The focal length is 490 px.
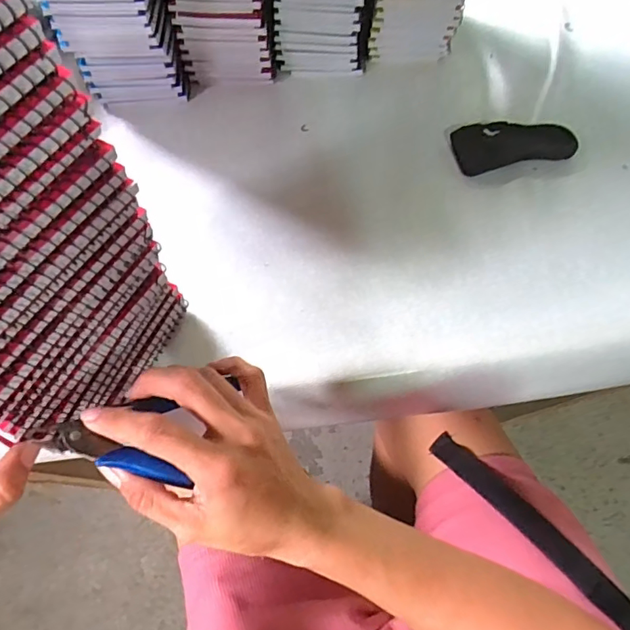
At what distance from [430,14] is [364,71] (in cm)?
8.5

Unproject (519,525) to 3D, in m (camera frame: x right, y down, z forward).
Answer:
(0.180, 0.185, 0.428)

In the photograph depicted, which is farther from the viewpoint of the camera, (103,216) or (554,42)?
(554,42)

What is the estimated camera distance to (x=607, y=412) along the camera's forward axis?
3.811ft

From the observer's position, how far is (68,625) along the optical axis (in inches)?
36.07

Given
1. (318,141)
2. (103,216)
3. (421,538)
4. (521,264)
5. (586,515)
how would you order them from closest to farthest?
(103,216) < (421,538) < (521,264) < (318,141) < (586,515)

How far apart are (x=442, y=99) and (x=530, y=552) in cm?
44.8

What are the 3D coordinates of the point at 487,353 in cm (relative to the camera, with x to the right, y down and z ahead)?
(13.4, 2.9, 37.5)

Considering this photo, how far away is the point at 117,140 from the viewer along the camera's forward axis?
457 mm

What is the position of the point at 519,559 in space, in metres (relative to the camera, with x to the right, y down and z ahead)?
(0.178, 0.212, 0.423)

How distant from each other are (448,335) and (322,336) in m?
0.099

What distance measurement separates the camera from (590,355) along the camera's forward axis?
15.57 inches

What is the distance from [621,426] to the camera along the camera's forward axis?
3.775 ft

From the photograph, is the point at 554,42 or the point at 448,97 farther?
the point at 554,42

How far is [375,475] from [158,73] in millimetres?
541

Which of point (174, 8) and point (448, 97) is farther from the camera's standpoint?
point (448, 97)

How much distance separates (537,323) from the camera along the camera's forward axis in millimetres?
385

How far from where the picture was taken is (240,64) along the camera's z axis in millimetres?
494

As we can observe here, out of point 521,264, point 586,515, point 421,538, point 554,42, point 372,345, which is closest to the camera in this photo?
point 421,538

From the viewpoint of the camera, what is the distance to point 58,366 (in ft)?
0.837

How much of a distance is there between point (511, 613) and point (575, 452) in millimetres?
996

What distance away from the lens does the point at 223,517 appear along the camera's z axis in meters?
0.251
